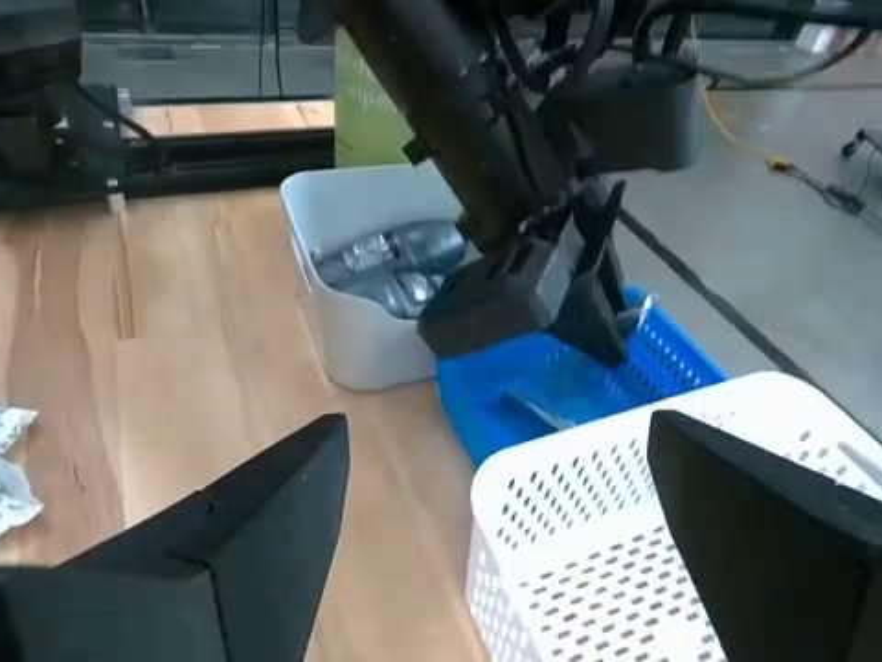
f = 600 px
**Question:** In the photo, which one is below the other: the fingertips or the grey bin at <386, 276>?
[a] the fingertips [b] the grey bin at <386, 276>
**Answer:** [a] the fingertips

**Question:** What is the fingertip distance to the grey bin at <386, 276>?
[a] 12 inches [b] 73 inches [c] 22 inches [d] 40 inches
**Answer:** [a] 12 inches

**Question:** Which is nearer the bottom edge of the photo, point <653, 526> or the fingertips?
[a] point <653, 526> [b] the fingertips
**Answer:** [a] point <653, 526>

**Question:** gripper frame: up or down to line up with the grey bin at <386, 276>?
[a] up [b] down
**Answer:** [b] down

